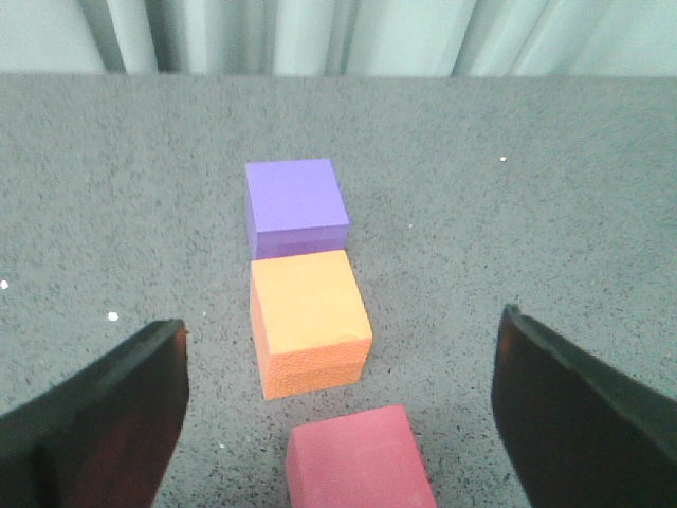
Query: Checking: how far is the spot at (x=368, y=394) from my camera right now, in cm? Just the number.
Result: 32.6
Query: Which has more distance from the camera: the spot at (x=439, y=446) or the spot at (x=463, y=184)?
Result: spot at (x=463, y=184)
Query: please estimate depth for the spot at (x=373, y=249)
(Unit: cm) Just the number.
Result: 40.0
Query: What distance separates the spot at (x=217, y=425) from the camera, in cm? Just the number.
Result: 30.2
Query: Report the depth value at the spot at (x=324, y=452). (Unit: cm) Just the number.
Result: 24.4
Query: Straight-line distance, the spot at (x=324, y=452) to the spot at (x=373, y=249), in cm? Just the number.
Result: 18.3
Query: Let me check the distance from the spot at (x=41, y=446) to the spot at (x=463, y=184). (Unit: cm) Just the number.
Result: 42.8
